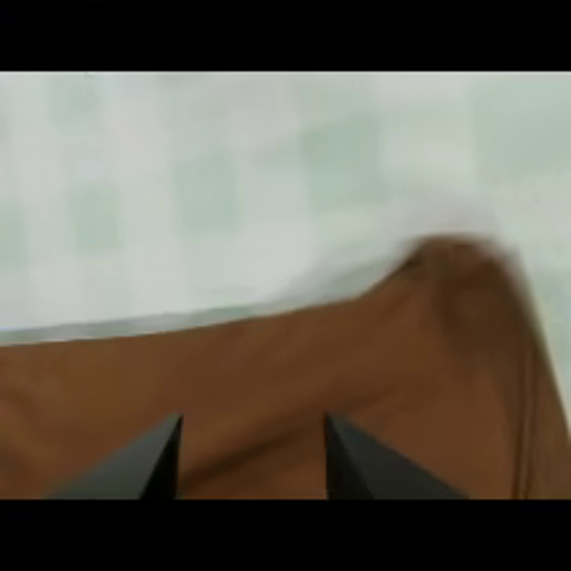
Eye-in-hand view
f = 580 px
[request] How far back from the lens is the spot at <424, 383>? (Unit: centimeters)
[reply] 28.4 cm.
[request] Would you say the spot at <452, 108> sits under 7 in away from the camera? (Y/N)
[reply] N
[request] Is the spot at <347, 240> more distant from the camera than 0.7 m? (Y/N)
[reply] N
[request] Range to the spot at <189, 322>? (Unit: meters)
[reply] Around 0.339 m.
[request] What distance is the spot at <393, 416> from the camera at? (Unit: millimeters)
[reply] 292 mm from the camera.
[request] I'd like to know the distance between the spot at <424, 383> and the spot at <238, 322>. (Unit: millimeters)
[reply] Around 104 mm.
